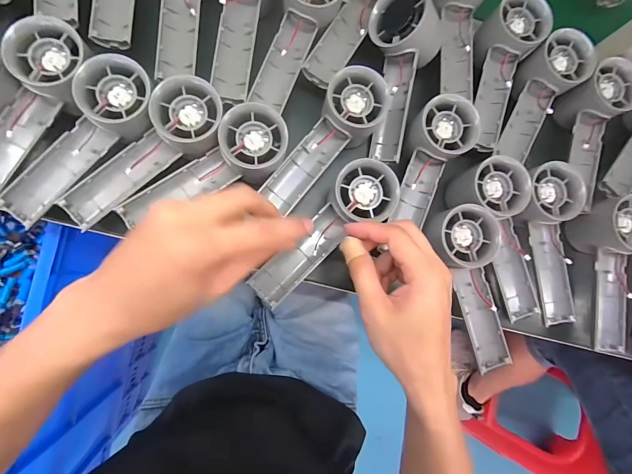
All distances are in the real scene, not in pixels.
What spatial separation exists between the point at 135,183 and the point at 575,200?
1.354ft

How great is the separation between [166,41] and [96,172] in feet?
0.454

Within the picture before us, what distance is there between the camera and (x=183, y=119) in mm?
270

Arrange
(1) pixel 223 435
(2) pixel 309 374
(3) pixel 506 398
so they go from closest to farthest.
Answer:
(1) pixel 223 435 < (2) pixel 309 374 < (3) pixel 506 398

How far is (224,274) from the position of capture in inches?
7.71

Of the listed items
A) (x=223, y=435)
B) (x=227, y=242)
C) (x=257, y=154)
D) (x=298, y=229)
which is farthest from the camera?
(x=223, y=435)

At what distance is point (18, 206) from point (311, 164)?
253 millimetres

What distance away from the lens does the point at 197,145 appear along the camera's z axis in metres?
0.279

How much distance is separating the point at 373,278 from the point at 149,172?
21.4 centimetres

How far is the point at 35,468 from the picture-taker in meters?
0.417

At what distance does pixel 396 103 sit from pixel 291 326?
317 mm

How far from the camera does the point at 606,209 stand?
315mm

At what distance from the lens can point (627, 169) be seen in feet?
1.136

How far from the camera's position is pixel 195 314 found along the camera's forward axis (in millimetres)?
452

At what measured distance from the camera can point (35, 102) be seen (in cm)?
26.7

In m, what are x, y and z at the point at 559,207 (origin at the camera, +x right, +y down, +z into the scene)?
(0.238, -0.028, 0.308)

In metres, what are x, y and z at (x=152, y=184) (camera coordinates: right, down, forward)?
(-0.142, -0.045, 0.275)

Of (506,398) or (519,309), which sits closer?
(519,309)

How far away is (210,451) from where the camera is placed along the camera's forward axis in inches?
11.67

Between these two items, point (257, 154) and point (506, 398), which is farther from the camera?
point (506, 398)

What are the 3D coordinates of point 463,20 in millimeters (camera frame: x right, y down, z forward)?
(154, -226, 329)

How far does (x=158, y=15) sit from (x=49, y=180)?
17.7 centimetres

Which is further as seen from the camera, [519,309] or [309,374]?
[309,374]
